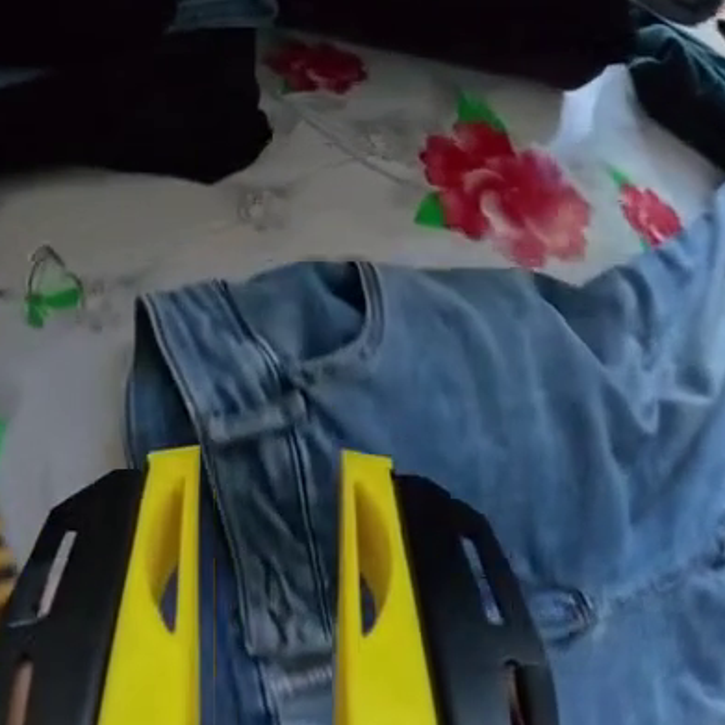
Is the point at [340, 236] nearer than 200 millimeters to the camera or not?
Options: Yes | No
No
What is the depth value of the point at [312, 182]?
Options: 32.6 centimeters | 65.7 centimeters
32.6 centimeters
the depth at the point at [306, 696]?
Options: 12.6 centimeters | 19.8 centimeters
19.8 centimeters
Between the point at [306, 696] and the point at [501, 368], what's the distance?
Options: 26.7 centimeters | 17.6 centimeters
17.6 centimeters
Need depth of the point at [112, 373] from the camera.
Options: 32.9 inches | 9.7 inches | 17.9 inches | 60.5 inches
9.7 inches
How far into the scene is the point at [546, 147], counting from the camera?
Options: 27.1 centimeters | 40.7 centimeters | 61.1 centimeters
40.7 centimeters
